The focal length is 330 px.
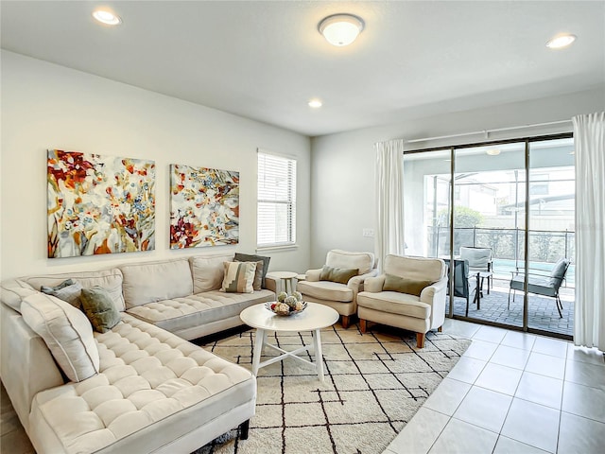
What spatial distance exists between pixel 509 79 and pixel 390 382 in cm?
310

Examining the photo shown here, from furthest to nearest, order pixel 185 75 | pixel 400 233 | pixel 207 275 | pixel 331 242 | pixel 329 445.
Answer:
pixel 331 242
pixel 400 233
pixel 207 275
pixel 185 75
pixel 329 445

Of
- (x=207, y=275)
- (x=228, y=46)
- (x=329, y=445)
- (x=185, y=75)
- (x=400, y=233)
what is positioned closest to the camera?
(x=329, y=445)

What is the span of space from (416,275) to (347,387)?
1.89 m

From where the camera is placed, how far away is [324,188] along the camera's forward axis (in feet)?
18.8

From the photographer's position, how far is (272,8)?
216 centimetres

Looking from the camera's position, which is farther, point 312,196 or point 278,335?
point 312,196

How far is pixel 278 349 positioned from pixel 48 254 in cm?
222

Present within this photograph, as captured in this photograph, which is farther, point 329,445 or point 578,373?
point 578,373

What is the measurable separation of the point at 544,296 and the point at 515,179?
4.83 ft

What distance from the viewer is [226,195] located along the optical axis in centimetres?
446

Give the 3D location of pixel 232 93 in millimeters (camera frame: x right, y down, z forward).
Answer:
(-783, -1487, 3721)

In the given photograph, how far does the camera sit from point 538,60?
288 centimetres

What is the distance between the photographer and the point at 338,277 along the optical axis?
4.44 m

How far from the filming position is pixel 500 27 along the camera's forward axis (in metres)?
2.38

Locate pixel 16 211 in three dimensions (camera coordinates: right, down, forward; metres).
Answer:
(-2.40, -0.13, 2.81)

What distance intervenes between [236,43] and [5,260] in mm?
2593

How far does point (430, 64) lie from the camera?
9.78 feet

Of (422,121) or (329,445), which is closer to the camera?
(329,445)

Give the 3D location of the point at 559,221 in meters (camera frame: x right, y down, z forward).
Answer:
(3.01, -0.06, 3.93)

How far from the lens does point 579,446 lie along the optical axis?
2.02m

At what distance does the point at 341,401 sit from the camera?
2.47 m

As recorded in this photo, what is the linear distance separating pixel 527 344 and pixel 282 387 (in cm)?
278
